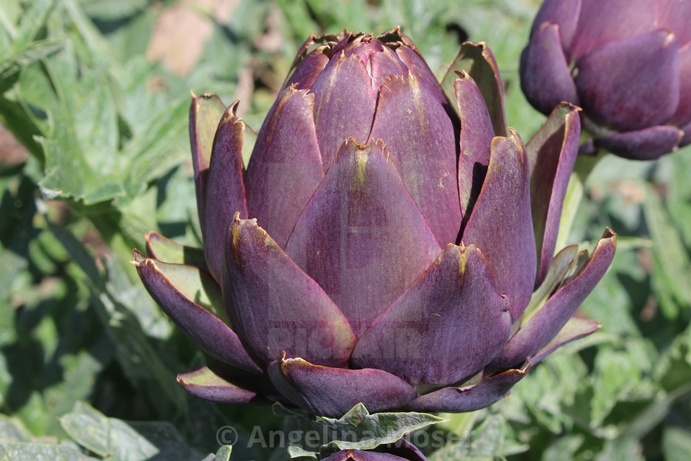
depth reading for the purple artichoke @ column 375, row 240 - 9.3in
distance the purple artichoke @ column 375, row 240 to the green artichoke leaf @ column 374, row 427 - 1.9in
distance camera to point column 302, row 252 - 9.5in
point column 381, row 328 to point column 386, row 373 dist - 0.4in
lens-to-green artichoke leaf @ column 374, row 427 distance - 9.8in
